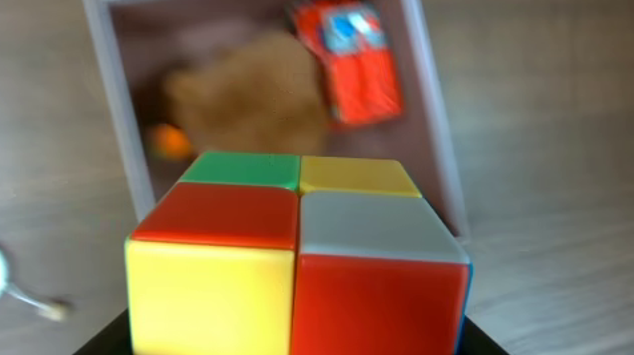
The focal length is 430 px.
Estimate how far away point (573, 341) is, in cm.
42.1
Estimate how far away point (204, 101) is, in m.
0.267
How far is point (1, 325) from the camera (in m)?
0.292
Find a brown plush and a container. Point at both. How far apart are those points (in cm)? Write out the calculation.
Brown plush: pixel (248, 108), depth: about 26.2 cm
Container: pixel (165, 17), depth: about 28.9 cm
Difference in the image plane: about 8.6 cm
Depth difference = 28.9 - 26.2 = 2.7 cm
Distance = sqrt(difference in the image plane^2 + depth difference^2) = sqrt(8.6^2 + 2.7^2) = 9.0 cm
